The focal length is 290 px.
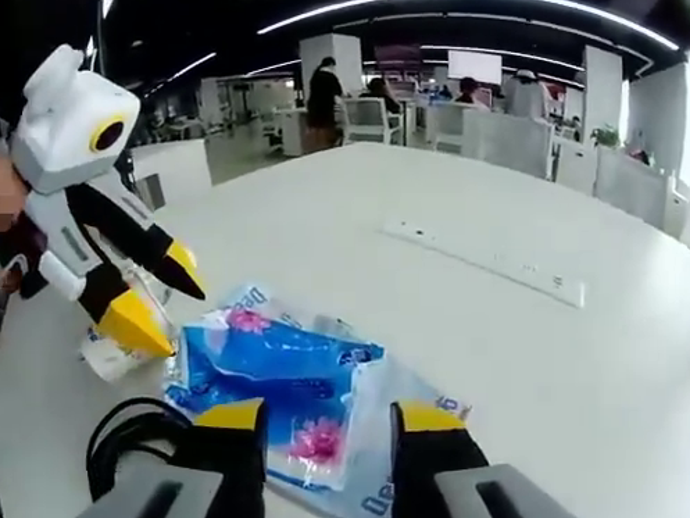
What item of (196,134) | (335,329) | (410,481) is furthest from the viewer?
(196,134)

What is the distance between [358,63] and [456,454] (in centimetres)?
630.8

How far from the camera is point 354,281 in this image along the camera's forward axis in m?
0.307

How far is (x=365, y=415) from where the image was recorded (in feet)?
0.549

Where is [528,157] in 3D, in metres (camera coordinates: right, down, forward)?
(0.914, -0.510, 1.187)

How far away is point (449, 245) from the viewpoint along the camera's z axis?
368mm

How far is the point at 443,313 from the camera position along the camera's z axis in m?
0.260

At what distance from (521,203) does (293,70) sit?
618.7 cm

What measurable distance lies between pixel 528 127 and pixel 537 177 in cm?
25.3

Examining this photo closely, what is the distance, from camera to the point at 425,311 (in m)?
0.263

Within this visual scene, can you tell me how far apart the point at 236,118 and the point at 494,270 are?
600.5cm

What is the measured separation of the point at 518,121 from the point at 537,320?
53.24 inches

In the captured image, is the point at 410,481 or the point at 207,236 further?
the point at 207,236

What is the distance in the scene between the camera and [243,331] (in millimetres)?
209

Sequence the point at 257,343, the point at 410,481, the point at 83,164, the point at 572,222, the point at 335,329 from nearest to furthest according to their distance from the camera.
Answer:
the point at 410,481 < the point at 83,164 < the point at 257,343 < the point at 335,329 < the point at 572,222

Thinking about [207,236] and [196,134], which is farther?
[196,134]

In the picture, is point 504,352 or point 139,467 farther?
point 504,352

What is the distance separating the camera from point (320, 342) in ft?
0.680

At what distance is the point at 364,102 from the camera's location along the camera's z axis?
2.568 meters

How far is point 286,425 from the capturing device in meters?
0.150

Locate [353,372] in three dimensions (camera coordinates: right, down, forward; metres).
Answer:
(0.005, 0.060, 0.147)

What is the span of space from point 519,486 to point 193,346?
20.1cm

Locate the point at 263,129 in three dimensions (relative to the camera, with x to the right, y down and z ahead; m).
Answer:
(-1.352, -2.222, 4.517)
